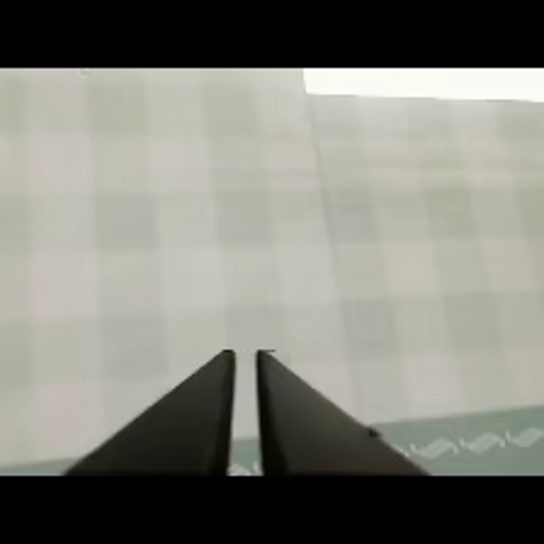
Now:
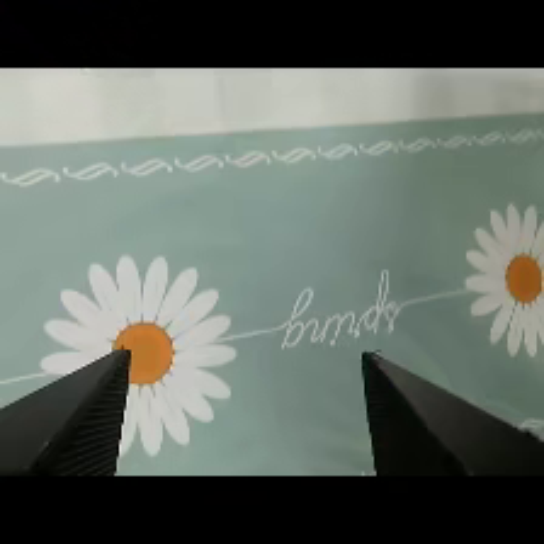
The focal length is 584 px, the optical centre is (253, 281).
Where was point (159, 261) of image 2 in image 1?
out of view
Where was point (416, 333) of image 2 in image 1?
out of view
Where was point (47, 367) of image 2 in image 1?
out of view
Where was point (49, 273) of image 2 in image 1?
out of view
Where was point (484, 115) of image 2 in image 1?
out of view
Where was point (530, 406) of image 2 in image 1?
out of view
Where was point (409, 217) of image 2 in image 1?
out of view
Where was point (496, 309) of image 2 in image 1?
out of view
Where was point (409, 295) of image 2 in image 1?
out of view
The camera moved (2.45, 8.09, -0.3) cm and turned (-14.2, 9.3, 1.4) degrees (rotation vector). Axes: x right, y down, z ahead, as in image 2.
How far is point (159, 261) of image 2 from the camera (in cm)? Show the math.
In image 1: out of view, so can't triangulate
Depth by eye ≈ 36.9 cm
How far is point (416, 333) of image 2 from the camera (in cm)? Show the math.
In image 1: out of view, so can't triangulate
Depth by eye ≈ 43.5 cm
